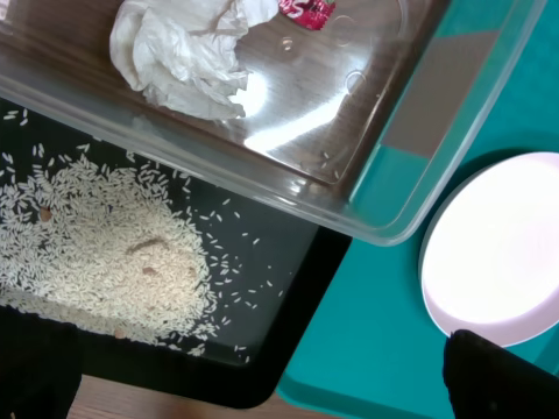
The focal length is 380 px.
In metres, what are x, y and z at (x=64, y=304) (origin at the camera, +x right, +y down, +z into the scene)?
(-0.168, 0.074, 0.288)

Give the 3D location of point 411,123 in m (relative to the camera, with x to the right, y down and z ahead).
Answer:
(0.090, -0.058, 0.260)

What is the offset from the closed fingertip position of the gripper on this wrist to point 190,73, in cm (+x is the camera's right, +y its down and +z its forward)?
(-4.7, -11.2, 12.0)

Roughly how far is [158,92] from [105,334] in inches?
7.95

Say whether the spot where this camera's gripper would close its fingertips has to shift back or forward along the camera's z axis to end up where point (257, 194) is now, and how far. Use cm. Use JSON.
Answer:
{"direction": "forward", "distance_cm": 10.6}

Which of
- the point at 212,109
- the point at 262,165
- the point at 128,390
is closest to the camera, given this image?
the point at 212,109

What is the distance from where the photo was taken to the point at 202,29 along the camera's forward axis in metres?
0.211

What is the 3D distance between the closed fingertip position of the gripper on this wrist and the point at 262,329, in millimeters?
250

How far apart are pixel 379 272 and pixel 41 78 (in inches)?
11.76

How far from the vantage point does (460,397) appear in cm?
8.9

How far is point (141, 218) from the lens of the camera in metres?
0.282

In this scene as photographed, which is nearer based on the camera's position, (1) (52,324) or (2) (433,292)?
(1) (52,324)

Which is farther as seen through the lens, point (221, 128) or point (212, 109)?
point (221, 128)

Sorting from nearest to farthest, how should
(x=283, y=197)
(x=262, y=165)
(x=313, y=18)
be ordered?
(x=283, y=197) < (x=313, y=18) < (x=262, y=165)

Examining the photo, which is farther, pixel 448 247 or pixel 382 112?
pixel 448 247

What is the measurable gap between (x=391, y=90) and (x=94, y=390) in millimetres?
354

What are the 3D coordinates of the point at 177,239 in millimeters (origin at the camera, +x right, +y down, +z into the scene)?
(-80, 23, 292)

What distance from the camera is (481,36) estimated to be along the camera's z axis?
22.2 centimetres

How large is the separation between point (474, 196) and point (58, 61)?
1.100 feet

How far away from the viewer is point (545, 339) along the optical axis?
405 millimetres

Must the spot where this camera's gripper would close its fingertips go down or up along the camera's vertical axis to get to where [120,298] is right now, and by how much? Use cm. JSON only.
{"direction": "down", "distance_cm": 3.7}

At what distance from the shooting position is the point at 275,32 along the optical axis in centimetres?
26.7

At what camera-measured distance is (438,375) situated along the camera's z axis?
39.2 centimetres

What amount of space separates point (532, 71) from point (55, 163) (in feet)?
1.250

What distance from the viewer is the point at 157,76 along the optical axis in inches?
8.42

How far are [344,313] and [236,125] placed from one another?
19.3cm

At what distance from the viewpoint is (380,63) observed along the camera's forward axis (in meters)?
0.290
